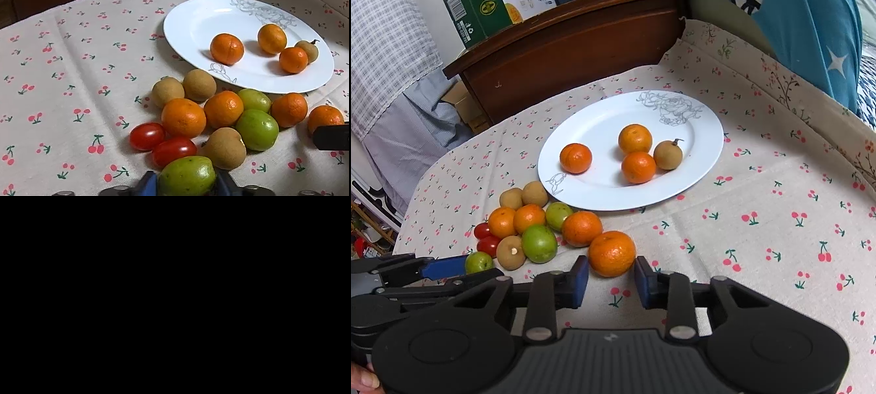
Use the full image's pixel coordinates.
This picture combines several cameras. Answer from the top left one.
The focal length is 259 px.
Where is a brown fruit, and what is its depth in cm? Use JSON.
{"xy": [225, 147], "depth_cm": 16.9}
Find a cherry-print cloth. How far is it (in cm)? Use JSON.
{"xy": [16, 90], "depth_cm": 21.4}
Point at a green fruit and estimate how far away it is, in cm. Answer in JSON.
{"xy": [187, 179], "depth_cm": 14.9}
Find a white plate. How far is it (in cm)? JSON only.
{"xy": [188, 28], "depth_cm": 28.9}
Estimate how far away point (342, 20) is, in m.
0.33
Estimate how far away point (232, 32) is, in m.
0.30
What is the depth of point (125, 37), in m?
0.28
